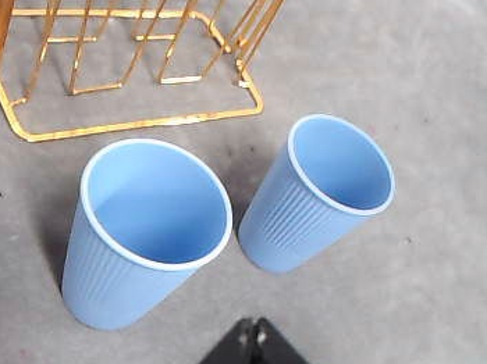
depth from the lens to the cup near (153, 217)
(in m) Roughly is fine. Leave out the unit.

0.40

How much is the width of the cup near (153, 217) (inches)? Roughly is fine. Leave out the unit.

4

